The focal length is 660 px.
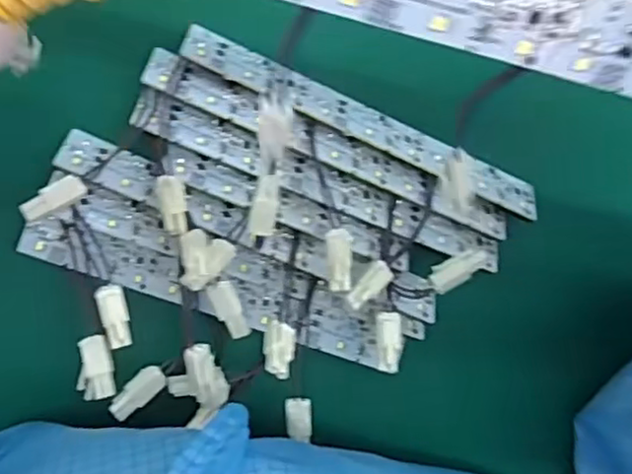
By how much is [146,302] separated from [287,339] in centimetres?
7.9

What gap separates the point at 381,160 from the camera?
32.8 centimetres

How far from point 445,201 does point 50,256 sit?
0.191m

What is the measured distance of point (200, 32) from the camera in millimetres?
302

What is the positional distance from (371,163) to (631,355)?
17.0cm

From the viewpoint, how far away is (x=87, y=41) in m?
0.326

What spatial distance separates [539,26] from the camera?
0.553ft

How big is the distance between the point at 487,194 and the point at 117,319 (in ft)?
0.619

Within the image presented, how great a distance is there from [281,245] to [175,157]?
0.214 feet

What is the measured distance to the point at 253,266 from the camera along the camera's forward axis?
315mm

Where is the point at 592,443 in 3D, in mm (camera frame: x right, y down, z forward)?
(138, 104, 373)

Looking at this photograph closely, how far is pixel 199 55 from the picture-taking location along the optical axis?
0.295 meters

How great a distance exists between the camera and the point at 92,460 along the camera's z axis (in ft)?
0.750

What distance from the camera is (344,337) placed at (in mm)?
340

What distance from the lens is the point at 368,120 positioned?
1.065 feet

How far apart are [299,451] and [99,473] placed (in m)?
0.073

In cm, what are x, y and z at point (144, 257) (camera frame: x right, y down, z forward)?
(-8.2, 0.9, 30.9)

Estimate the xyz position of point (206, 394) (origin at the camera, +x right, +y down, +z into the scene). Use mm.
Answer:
(-51, 70, 305)
